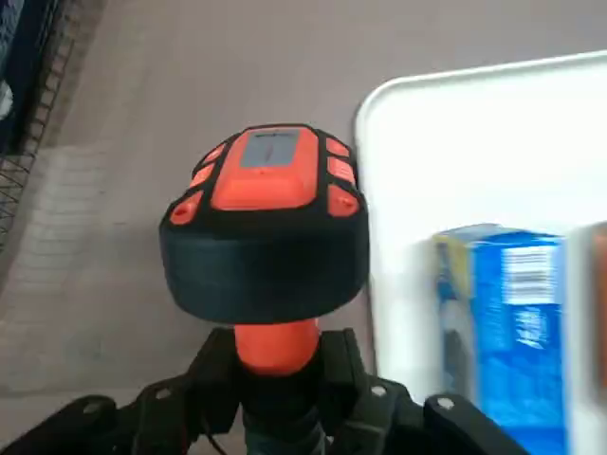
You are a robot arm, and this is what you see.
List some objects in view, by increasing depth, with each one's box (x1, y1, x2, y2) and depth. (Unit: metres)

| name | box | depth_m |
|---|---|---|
| orange object | [170, 191, 203, 225] | 0.091 |
| orange object | [328, 184, 359, 217] | 0.091 |
| orange object | [212, 127, 319, 210] | 0.093 |
| orange object | [190, 164, 214, 188] | 0.108 |
| orange object | [234, 319, 319, 376] | 0.110 |
| blue package | [433, 224, 568, 455] | 0.211 |
| white plastic tray | [356, 52, 607, 455] | 0.256 |
| black wire basket | [0, 0, 83, 251] | 0.272 |

